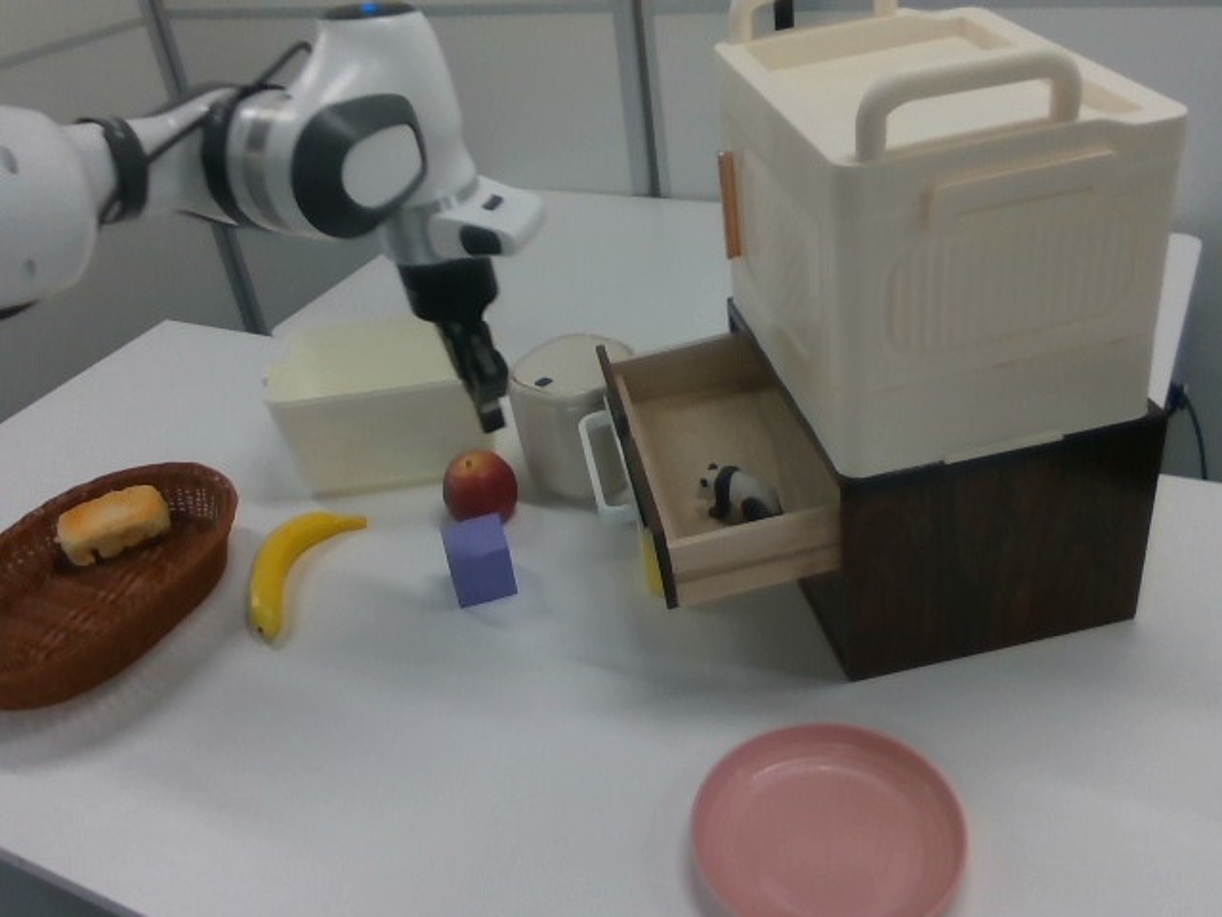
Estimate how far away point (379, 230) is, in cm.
88.0
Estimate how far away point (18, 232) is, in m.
0.584
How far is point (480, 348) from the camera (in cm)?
92.6
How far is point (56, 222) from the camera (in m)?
0.601
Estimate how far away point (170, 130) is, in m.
0.791
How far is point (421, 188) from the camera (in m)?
0.843
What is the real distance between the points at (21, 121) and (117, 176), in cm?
15.2
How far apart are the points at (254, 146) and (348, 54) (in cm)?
8.9
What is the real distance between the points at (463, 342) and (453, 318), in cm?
2.3
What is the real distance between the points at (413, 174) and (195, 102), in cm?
16.4
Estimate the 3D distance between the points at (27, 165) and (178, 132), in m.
0.220
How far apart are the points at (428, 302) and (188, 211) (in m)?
0.187
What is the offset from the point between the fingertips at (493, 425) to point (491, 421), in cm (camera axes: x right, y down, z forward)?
0.0, -0.3, -2.0
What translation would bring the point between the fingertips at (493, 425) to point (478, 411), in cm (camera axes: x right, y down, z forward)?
-1.1, -1.1, -2.2
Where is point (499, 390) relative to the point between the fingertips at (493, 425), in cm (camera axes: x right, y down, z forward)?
1.0, -2.7, -5.2
